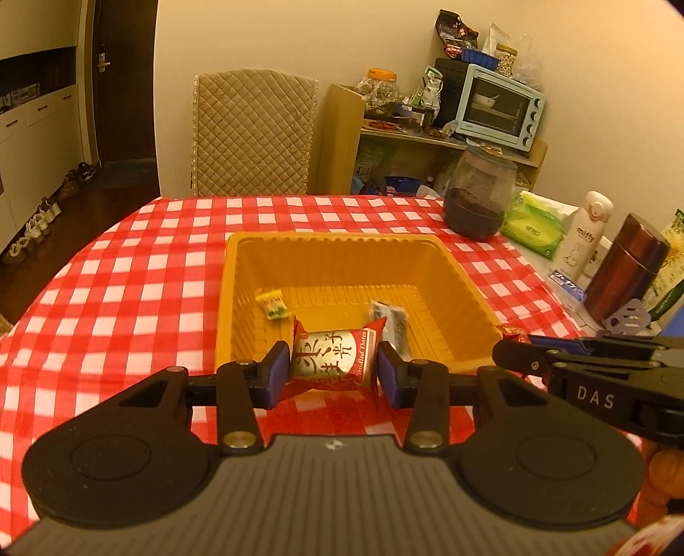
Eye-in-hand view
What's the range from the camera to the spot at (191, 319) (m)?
The depth is 0.328 metres.
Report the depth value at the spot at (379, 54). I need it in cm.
I'd say 110.4 centimetres.
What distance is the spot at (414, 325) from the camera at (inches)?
About 14.7 inches from the camera.
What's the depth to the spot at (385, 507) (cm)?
Estimated at 4.2 centimetres.
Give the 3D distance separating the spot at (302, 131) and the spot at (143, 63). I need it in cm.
218.0 centimetres or so.
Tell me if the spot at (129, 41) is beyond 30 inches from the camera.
yes
